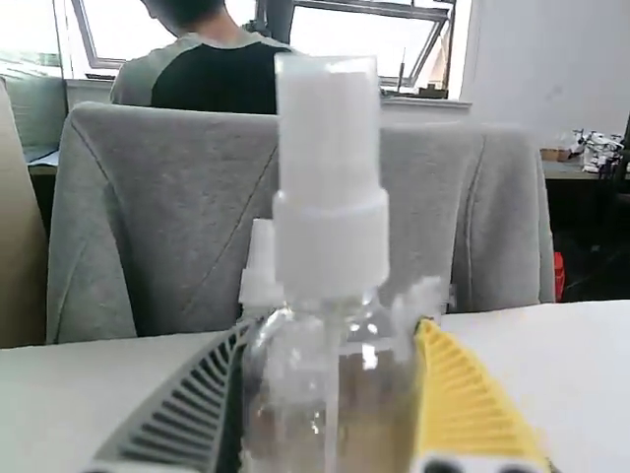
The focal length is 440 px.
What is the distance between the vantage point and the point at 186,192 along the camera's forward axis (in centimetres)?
38.1

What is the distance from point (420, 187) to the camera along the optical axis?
16.35 inches

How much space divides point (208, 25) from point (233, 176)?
536 millimetres

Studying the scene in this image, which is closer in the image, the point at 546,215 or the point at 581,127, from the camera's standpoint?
the point at 546,215

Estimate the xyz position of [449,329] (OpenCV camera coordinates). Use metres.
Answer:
(0.129, 0.089, 0.430)

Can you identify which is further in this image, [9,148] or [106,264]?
[9,148]

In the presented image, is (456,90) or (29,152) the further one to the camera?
(456,90)

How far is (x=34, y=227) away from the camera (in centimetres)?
119.7

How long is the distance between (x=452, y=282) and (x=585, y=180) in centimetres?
164.1

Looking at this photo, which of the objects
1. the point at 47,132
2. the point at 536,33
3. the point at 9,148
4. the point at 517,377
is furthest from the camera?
the point at 536,33

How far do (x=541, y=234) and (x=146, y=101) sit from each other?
62.0 centimetres

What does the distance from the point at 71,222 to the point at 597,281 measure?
6.455ft

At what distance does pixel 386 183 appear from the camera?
40.3 cm

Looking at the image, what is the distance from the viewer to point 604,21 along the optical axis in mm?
2124

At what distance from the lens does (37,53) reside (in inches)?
60.76

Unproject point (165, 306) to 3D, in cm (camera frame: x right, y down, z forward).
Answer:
(-14.0, 6.4, 41.5)

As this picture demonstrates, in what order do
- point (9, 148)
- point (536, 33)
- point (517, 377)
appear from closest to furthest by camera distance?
point (517, 377)
point (9, 148)
point (536, 33)

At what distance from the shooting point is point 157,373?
1.119 ft

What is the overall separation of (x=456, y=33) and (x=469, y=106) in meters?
0.336

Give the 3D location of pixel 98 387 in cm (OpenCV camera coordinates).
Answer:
(-15.7, 10.8, 32.2)

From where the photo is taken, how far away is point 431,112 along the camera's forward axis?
210.2 cm

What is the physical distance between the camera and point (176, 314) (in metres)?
0.416

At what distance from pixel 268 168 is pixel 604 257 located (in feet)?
6.074
